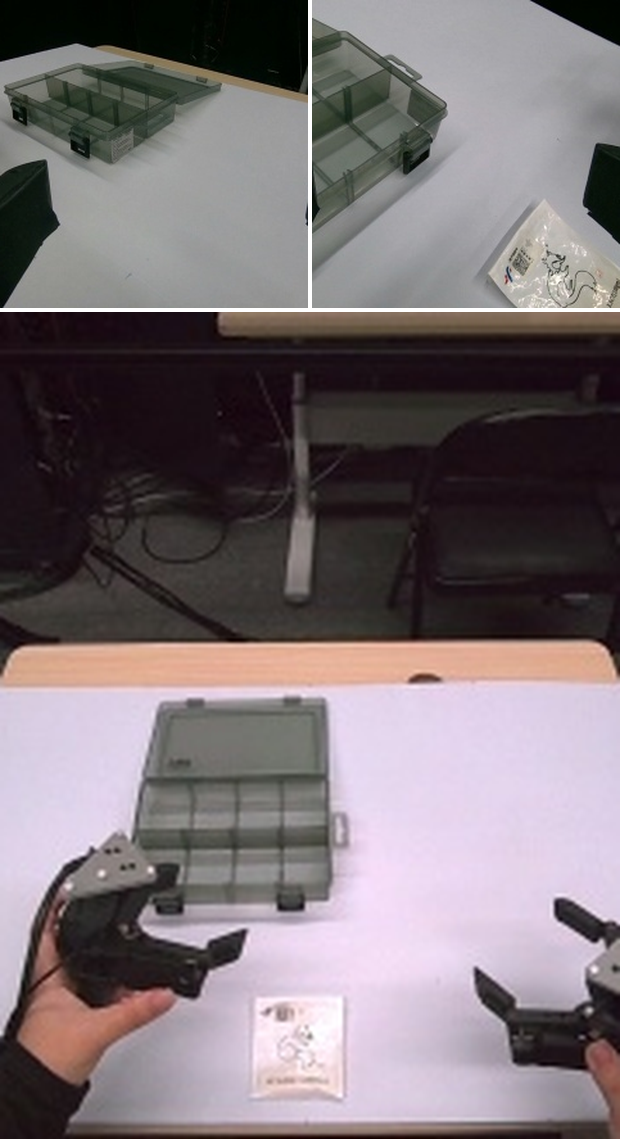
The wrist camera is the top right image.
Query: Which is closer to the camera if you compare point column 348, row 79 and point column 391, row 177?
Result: point column 391, row 177
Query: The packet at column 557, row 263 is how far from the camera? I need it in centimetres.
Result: 20.5 cm
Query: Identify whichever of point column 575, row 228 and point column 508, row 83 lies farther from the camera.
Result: point column 508, row 83
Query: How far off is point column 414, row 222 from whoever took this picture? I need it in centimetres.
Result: 19.7 cm
